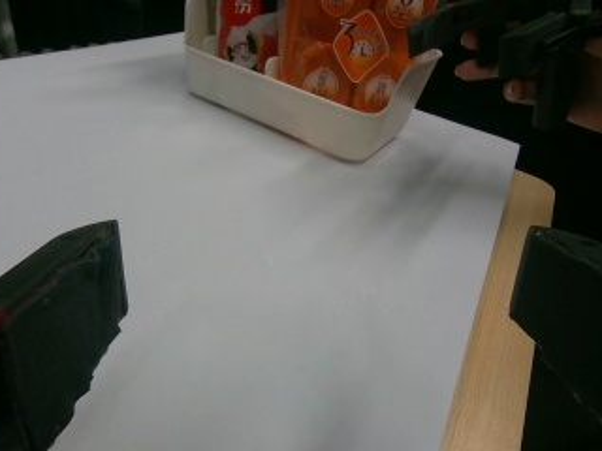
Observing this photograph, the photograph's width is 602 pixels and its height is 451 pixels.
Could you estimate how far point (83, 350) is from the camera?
0.071 m

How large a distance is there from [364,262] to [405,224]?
0.217 feet

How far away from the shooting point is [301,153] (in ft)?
1.229

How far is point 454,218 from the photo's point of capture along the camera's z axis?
340 mm

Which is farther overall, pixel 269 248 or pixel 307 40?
pixel 307 40

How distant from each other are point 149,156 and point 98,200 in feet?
0.223

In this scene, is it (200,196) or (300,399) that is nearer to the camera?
(300,399)

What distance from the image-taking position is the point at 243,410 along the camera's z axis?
0.173 meters

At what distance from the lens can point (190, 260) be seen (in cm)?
23.8

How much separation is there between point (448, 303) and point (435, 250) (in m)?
0.052

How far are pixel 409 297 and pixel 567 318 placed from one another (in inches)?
6.93

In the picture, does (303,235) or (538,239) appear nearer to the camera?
(538,239)

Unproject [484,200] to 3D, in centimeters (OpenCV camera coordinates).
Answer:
(16.5, -2.3, 37.7)

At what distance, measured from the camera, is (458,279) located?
276 millimetres

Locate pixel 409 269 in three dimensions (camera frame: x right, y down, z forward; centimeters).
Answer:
(7.1, 2.9, 27.4)

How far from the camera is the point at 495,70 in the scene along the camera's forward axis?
0.314 metres

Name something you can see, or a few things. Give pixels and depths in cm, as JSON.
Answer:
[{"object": "bin", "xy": [305, 104], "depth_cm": 35.8}]

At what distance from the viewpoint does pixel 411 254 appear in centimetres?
28.8
